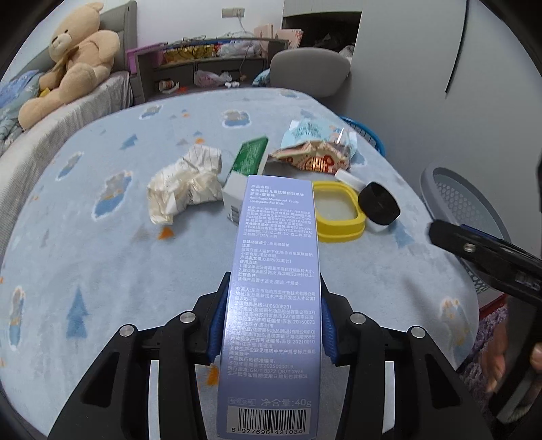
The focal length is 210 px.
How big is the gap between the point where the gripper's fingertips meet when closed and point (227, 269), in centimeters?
4.7

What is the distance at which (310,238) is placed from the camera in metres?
0.109

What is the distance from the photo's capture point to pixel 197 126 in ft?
1.018

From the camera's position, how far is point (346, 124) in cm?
37.4

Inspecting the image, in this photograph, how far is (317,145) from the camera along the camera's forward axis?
0.237 meters

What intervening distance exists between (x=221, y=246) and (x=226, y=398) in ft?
0.418

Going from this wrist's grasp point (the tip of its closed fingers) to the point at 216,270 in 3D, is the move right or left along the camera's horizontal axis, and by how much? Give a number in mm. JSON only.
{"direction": "left", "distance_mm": 44}

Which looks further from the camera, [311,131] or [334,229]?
[311,131]

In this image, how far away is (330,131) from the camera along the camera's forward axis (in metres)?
0.267

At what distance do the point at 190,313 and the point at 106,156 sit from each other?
0.339m

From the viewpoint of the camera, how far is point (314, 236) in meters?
0.111

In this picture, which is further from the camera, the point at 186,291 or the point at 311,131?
the point at 311,131

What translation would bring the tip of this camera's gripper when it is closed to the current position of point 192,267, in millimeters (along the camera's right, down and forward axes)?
(-64, -5, 29)

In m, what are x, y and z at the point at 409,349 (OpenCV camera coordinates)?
(0.051, 0.044, 0.055)

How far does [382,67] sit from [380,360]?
2.934 feet

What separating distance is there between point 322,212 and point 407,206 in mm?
130

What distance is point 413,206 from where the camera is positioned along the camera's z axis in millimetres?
236

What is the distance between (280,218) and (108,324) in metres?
0.159

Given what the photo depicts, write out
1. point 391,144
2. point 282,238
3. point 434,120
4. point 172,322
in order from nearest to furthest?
point 172,322
point 282,238
point 434,120
point 391,144

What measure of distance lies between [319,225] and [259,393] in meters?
0.141

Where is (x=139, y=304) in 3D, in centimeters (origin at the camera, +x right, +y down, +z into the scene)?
(-10.5, 5.8, 13.3)

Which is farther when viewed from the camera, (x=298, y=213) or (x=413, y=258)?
(x=413, y=258)

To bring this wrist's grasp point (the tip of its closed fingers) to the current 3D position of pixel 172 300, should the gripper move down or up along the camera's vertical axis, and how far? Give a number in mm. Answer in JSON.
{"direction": "down", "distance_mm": 18}

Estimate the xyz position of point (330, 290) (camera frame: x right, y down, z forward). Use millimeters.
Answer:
(47, 48, 158)

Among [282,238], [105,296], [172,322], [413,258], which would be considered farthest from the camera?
[413,258]

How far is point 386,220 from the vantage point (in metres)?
0.191

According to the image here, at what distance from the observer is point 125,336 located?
0.188 feet
